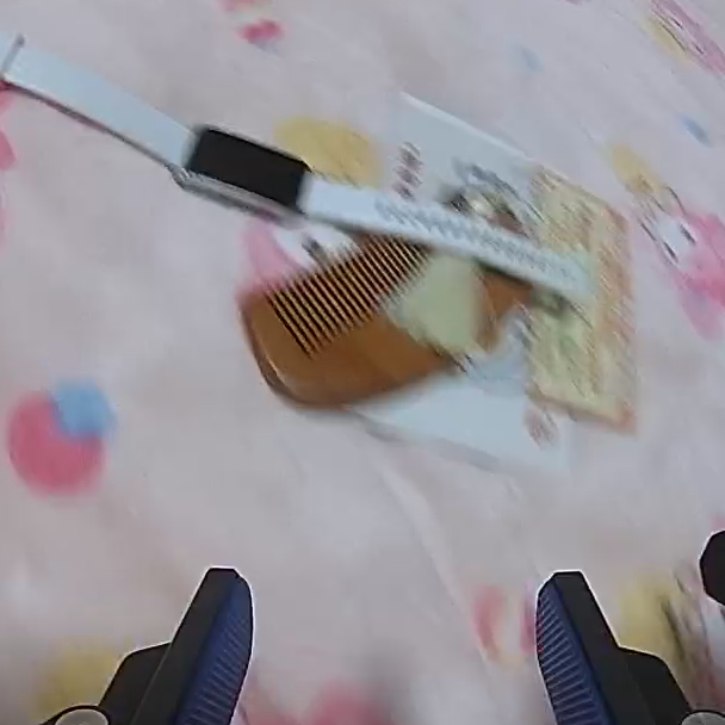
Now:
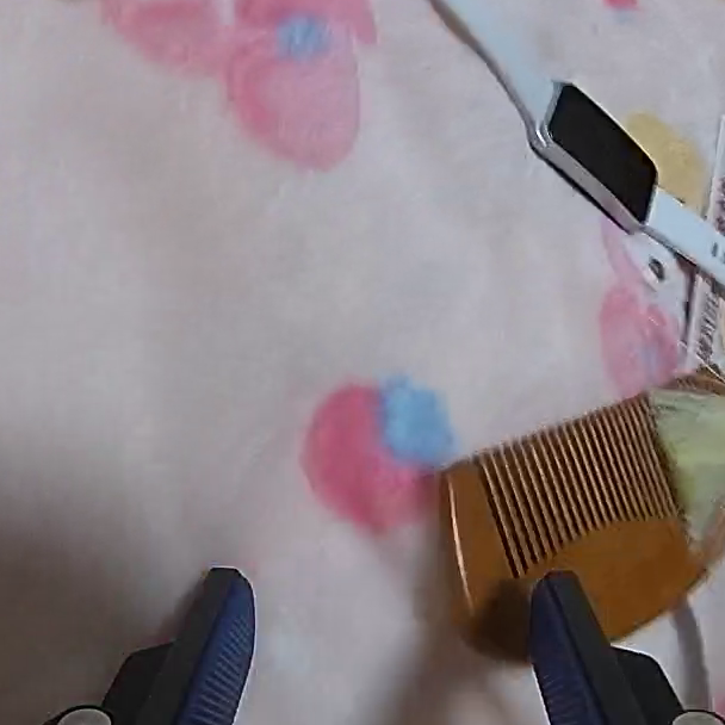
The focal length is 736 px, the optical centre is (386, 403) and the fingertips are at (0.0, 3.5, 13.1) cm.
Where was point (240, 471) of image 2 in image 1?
out of view
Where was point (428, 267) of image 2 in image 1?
[78, 302]
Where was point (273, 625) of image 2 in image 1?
[7, 570]
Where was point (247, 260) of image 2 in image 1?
out of view
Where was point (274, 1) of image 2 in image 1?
out of view
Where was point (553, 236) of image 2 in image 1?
[195, 248]
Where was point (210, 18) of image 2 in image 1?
out of view
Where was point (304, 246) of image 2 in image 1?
out of view
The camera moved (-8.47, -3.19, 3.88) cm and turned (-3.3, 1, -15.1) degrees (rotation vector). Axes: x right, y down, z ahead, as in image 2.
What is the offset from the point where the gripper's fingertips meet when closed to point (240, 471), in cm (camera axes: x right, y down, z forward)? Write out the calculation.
Match in image 1: out of view, so can't triangulate
Depth by eye ≈ 11.2 cm
Right of the camera = (x - centre x) · depth / focal length = (240 - 386) · 11.2 / 736 = -2.2 cm
Down from the camera = (y - centre y) · depth / focal length = (471 - 403) · 11.2 / 736 = 1.0 cm
From the fingertips = (right, down, depth) - fingertips = (-2.2, 1.0, 11.2) - (0.0, 3.5, 13.1) = (-2.2, -2.5, -1.9) cm
Would closing now pinch that exact spot? no
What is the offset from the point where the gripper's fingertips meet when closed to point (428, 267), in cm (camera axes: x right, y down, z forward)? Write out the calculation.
Match in image 1: (78, 302)
Lens distortion: too large to triangulate
Depth by eye ≈ 14.0 cm
Right of the camera = (x - centre x) · depth / focal length = (428 - 386) · 14.0 / 736 = 0.8 cm
Down from the camera = (y - centre y) · depth / focal length = (267 - 403) · 14.0 / 736 = -2.6 cm
From the fingertips = (right, down, depth) - fingertips = (0.8, -2.6, 14.0) - (0.0, 3.5, 13.1) = (0.8, -6.1, 0.9) cm
Would closing now pinch that exact spot? no
